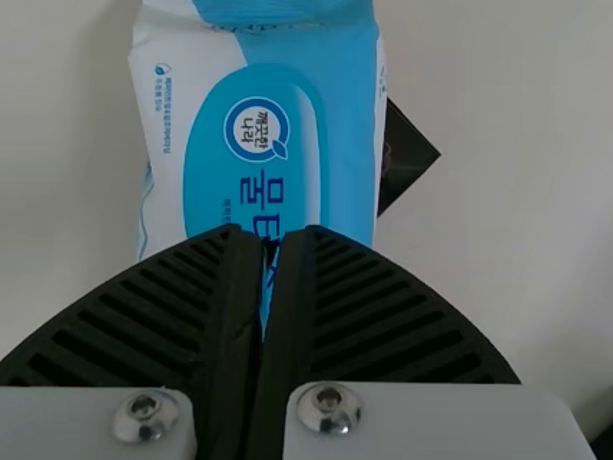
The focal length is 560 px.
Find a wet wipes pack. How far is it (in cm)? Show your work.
Pixel: (261, 85)
Edge pixels: (142, 119), (384, 107)
Size in pixels = √((384 − 142)² + (119 − 107)²) = 242 px
Actual size ≈ 7.5 cm
Depth = focal length × actual size ÷ size in pixels = 560 × 7.5 ÷ 242 = 17.4 cm
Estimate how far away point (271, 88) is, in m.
0.167
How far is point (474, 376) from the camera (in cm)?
8.0
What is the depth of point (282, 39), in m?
0.171
